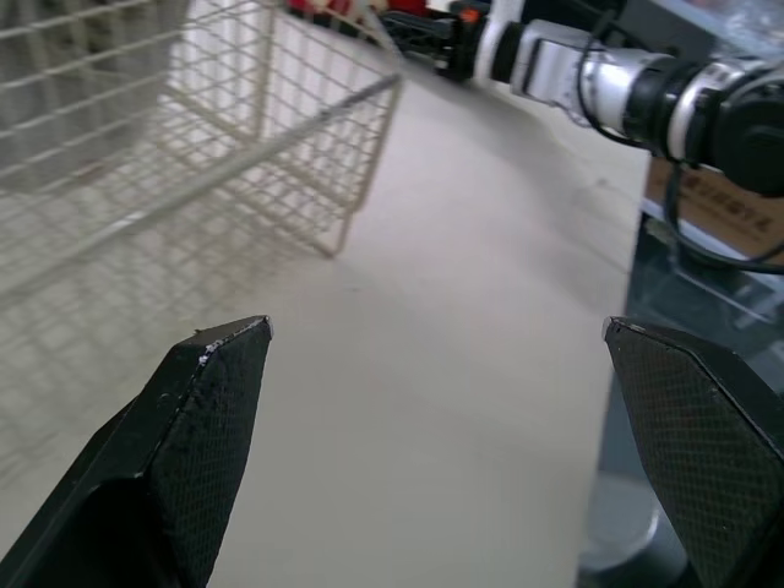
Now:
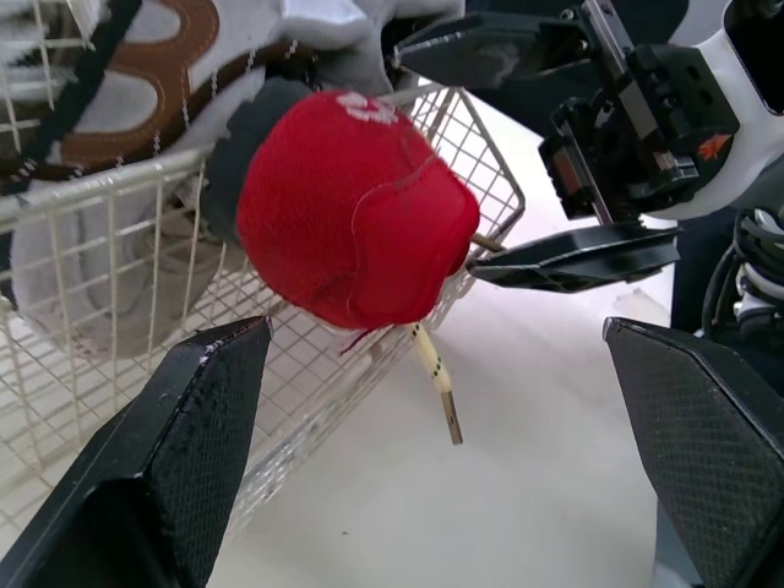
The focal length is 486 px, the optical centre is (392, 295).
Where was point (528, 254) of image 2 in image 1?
moved
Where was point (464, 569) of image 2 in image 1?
[337, 527]
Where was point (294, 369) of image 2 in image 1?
[135, 304]
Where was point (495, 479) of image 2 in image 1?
[392, 415]
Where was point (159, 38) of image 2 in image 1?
out of view
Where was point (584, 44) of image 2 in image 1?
out of view
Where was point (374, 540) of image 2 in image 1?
hidden
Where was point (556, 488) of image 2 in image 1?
[472, 419]
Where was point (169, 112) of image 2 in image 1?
out of view
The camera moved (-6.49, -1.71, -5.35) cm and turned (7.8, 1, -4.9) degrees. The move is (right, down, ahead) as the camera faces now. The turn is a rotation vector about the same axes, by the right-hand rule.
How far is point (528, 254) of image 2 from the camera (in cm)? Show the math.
In image 1: it moved, so can't triangulate
Depth: about 14.3 cm
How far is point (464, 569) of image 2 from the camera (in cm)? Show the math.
In image 1: (337, 527)
Lens distortion: small
Corrected for the turn = (337, 527) rotated by (-7.8, -1, 4.9) degrees = (299, 609)
Disparity in x = 299 - 464 = -165 px
Pixels from centre = 299 - 392 = -93 px
Depth = (focal length * move right - pixels from centre * move ahead) / disparity = (486 * (-6.49) - (-93) * (-5.35)) / (-165) = (-3154.14 - 497.55) / (-165) = -3651.69 / (-165) = 22.1 cm
